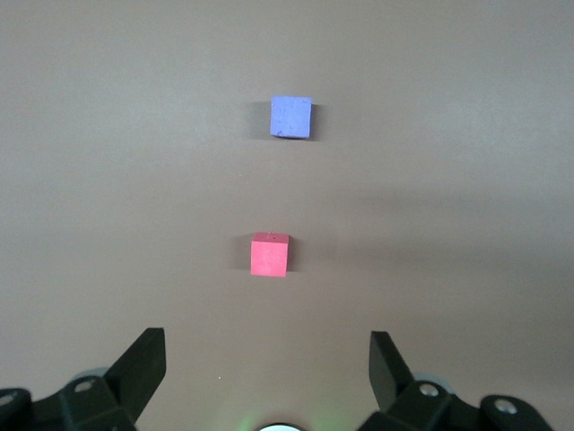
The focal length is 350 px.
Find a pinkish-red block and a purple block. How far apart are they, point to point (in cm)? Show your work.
Pinkish-red block: at (270, 247), depth: about 57.6 cm
Purple block: at (290, 109), depth: about 53.3 cm
Gap in the image plane: about 21.6 cm
Depth gap = 57.6 - 53.3 = 4.3 cm
Distance = sqrt(gap in the image plane^2 + depth gap^2) = sqrt(21.6^2 + 4.3^2) = 22.0 cm
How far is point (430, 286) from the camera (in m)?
0.645
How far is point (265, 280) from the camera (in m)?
0.650
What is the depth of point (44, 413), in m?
0.103
